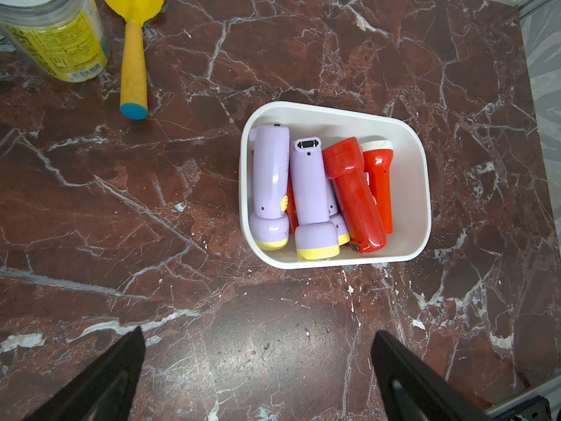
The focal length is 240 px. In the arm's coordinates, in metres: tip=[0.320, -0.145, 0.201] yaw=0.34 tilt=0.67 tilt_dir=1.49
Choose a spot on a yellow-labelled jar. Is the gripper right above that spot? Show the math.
Yellow-labelled jar: at (56, 37)
Where the gripper would land: (206, 278)
Offset right in the image ~ -0.137 m
Offset up in the image ~ 0.198 m
Image right, in the arm's axes = (cos(yaw), sin(yaw)) = (cos(0.34), sin(0.34)) = (0.943, 0.333)
Image up, in the arm's axes = (-sin(yaw), cos(yaw)) = (-0.333, 0.943)
Move = offset right * image right + offset up * image up = -0.137 * (0.943, 0.333) + 0.198 * (-0.333, 0.943) = (-0.195, 0.141) m
New position = tip + move = (0.320, -0.145) + (-0.195, 0.141) = (0.125, -0.004) m
Length of the move = sqrt((-0.195)**2 + 0.141**2) = 0.241 m
Lined up (within 0.02 m)? 0.241 >= 0.02, so no
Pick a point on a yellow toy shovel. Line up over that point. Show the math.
Yellow toy shovel: at (133, 73)
Where the gripper would land: (206, 278)
Offset right in the image ~ -0.084 m
Offset up in the image ~ 0.200 m
Image right, in the arm's axes = (cos(yaw), sin(yaw)) = (cos(0.34), sin(0.34)) = (0.943, 0.333)
Image up, in the arm's axes = (-sin(yaw), cos(yaw)) = (-0.333, 0.943)
Move = offset right * image right + offset up * image up = -0.084 * (0.943, 0.333) + 0.200 * (-0.333, 0.943) = (-0.146, 0.161) m
New position = tip + move = (0.320, -0.145) + (-0.146, 0.161) = (0.174, 0.016) m
Length of the move = sqrt((-0.146)**2 + 0.161**2) = 0.217 m
Lined up to begin with (within 0.02 m)? 0.217 >= 0.02, so no
